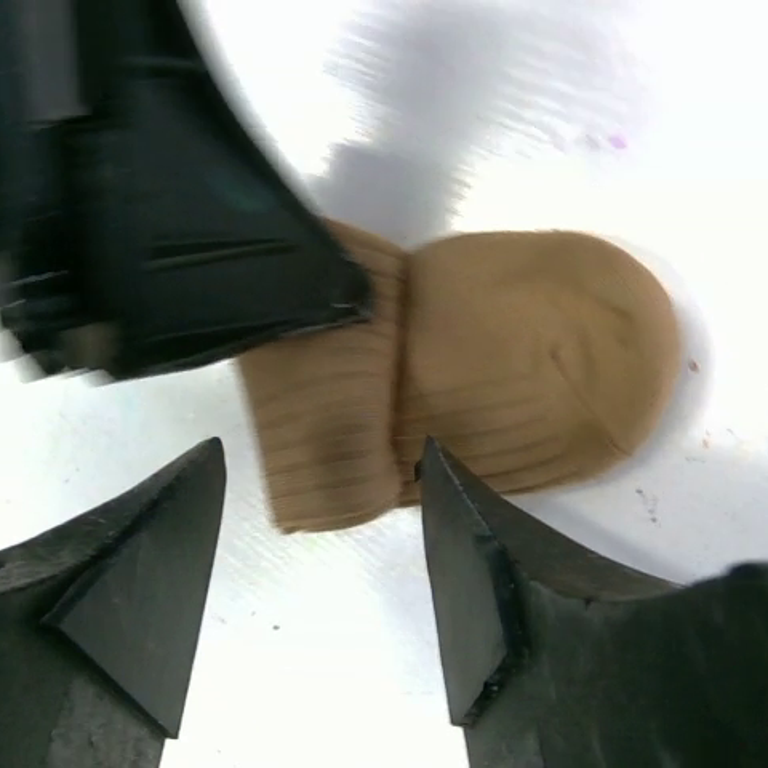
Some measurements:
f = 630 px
To approach the tan sock at 530,343 from its side facing toward the gripper, should you come in from the right or left, in the camera's view?
Answer: left
Should a planner that only sees the left half of the picture be able to grasp the tan sock at 530,343?
Answer: no
